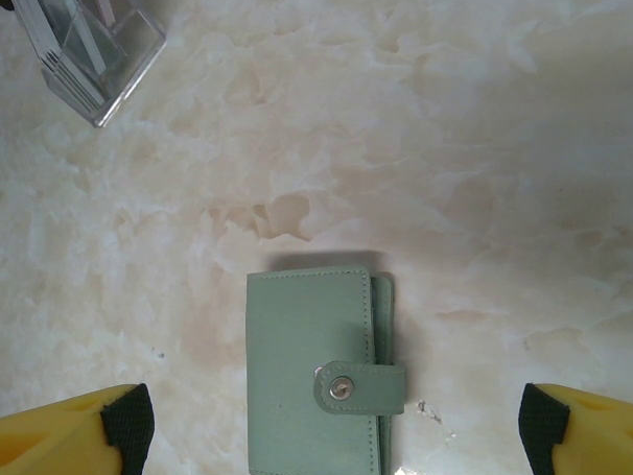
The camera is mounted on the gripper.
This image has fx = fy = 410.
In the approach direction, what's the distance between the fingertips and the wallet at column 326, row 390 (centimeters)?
~5.8 cm
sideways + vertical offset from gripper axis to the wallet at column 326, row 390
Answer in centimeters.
left by 0.4 cm; down by 5.3 cm
